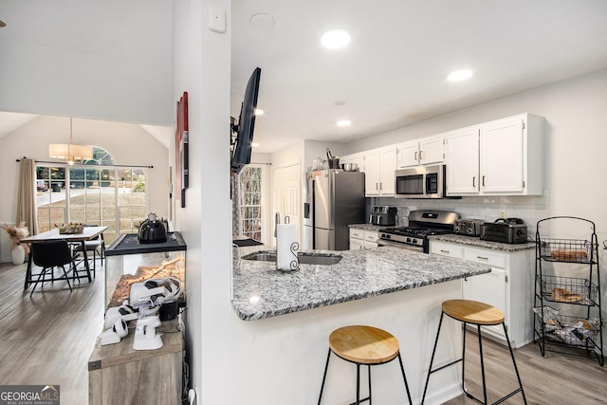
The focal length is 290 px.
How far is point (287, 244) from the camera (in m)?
1.64
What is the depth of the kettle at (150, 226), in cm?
186.5
